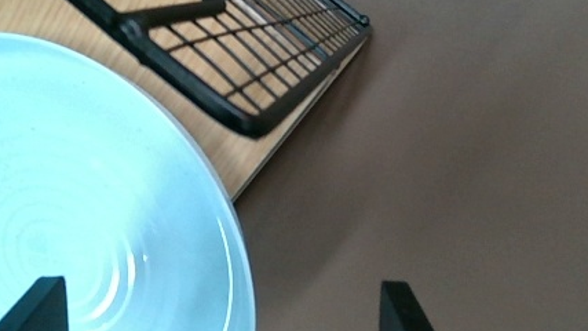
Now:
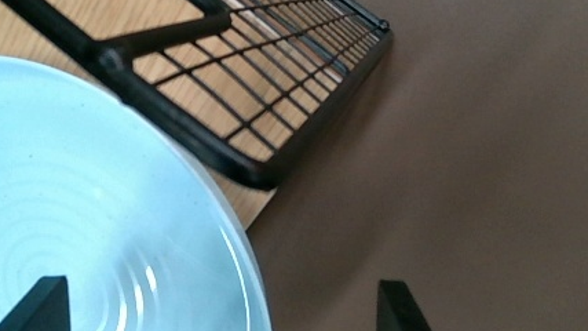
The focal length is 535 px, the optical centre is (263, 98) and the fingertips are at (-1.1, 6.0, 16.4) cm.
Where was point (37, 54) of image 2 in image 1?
[43, 32]
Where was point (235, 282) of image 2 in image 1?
[220, 249]
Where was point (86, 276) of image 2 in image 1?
[81, 241]
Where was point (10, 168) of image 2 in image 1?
[12, 141]
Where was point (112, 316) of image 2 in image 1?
[105, 279]
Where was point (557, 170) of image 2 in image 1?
[527, 162]
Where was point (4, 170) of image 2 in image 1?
[7, 142]
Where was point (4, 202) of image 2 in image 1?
[6, 172]
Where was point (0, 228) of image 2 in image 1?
[1, 196]
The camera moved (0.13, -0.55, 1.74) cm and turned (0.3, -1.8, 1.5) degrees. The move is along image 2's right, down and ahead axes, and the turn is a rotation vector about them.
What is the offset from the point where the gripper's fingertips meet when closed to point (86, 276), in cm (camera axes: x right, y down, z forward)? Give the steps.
In image 1: (81, 241)
Lens distortion: small
Without the rotation = (81, 241) rotated by (-0.3, 1.8, -1.5) degrees = (103, 247)
Shift in y = 247 − 276 = -29 px
Pixels from centre = 247 − 98 = 149 px
Depth = (focal length × move down − pixels from centre × move ahead) / shift = (535 × (-0.55) − 149 × 1.74) / (-29) = (-294.25 − 259.26) / (-29) = -553.51 / (-29) = 19.1 cm
Right of the camera = (x − centre x) × depth / focal length = (86 − 263) × 19.1 / 535 = -6.3 cm
Down from the camera = (y − centre y) × depth / focal length = (276 − 98) × 19.1 / 535 = 6.4 cm
Offset = (right, down, depth) − fingertips = (-6.3, 6.4, 19.1) − (-1.1, 6.0, 16.4) = (-5.2, 0.4, 2.7) cm
Between the fingers? no
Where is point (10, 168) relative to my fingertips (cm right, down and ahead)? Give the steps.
In image 1: (12, 141)
Lens distortion: small
Without the rotation = (12, 141) rotated by (-0.3, 1.8, -1.5) degrees = (33, 149)
Shift in x = 33 − 10 = 23 px
Pixels from centre = 33 − 263 = -230 px
Depth = (focal length × move right − pixels from centre × move ahead) / shift = (535 × 0.13 − (-230) × 1.74) / 23 = (69.55 − (-400.2)) / 23 = 469.75 / 23 = 20.4 cm
Right of the camera = (x − centre x) × depth / focal length = (10 − 263) × 20.4 / 535 = -9.6 cm
Down from the camera = (y − centre y) × depth / focal length = (168 − 98) × 20.4 / 535 = 2.7 cm
Offset = (right, down, depth) − fingertips = (-9.6, 2.7, 20.4) − (-1.1, 6.0, 16.4) = (-8.5, -3.3, 4.0) cm
Between the fingers? no
